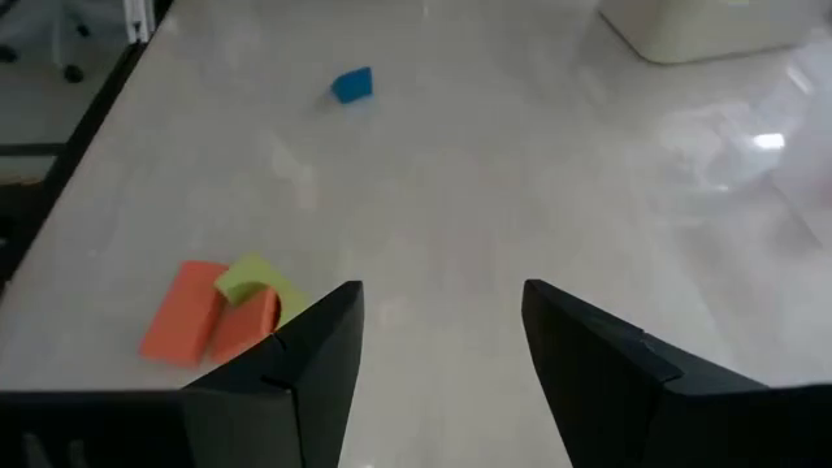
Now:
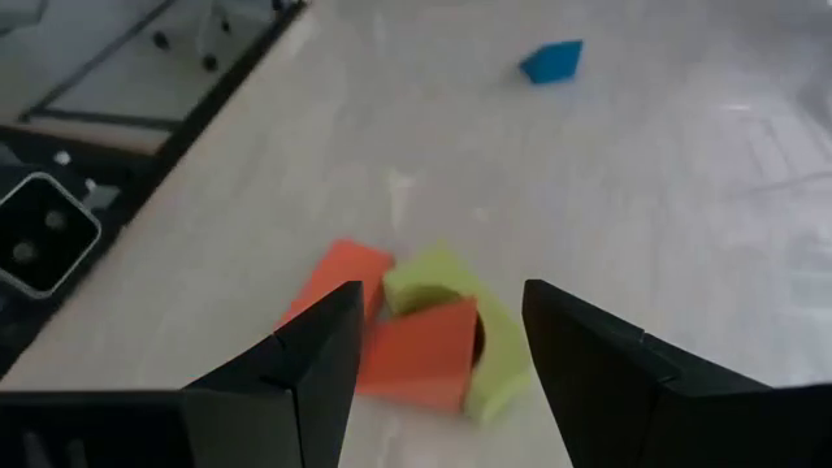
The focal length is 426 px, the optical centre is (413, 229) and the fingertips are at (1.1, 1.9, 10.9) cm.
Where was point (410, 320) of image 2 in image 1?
[239, 309]
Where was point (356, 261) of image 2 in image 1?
[202, 274]
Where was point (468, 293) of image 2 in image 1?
[274, 283]
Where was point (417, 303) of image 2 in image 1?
[244, 295]
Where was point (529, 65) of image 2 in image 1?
[336, 89]
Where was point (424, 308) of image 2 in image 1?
[247, 300]
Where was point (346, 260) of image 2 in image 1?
[196, 275]
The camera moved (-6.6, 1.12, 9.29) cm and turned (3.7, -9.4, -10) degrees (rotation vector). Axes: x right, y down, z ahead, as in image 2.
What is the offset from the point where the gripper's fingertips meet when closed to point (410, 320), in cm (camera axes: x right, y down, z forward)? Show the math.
Same point in image 1: (239, 309)
Lens distortion: small
Without the rotation = (239, 309) rotated by (-3.7, 9.4, 10) degrees = (301, 308)
Parallax in x = 301 − 410 = -109 px
Pixels from centre = 301 − 413 = -112 px
Depth = (focal length × move right − pixels from centre × move ahead) ÷ parallax = (426 × (-6.6) − (-112) × 9.29) ÷ (-109) = (-2811.6 − (-1040.48)) ÷ (-109) = -1771.12 ÷ (-109) = 16.2 cm
Right of the camera = (x − centre x) × depth ÷ focal length = (410 − 413) × 16.2 ÷ 426 = -0.1 cm
Down from the camera = (y − centre y) × depth ÷ focal length = (320 − 229) × 16.2 ÷ 426 = 3.5 cm
Offset = (right, down, depth) − fingertips = (-0.1, 3.5, 16.2) − (1.1, 1.9, 10.9) = (-1.2, 1.6, 5.3) cm
Would the fingertips close on that exact spot? no
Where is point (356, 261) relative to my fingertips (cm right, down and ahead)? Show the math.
Same point in image 1: (202, 274)
Lens distortion: small
Without the rotation = (202, 274) rotated by (-3.7, 9.4, 10) degrees = (275, 269)
Parallax in x = 275 − 356 = -81 px
Pixels from centre = 275 − 413 = -138 px
Depth = (focal length × move right − pixels from centre × move ahead) ÷ parallax = (426 × (-6.6) − (-138) × 9.29) ÷ (-81) = (-2811.6 − (-1282.02)) ÷ (-81) = -1529.58 ÷ (-81) = 18.9 cm
Right of the camera = (x − centre x) × depth ÷ focal length = (356 − 413) × 18.9 ÷ 426 = -2.5 cm
Down from the camera = (y − centre y) × depth ÷ focal length = (261 − 229) × 18.9 ÷ 426 = 1.4 cm
Offset = (right, down, depth) − fingertips = (-2.5, 1.4, 18.9) − (1.1, 1.9, 10.9) = (-3.6, -0.5, 8.0) cm
Would the fingertips close on that exact spot? no
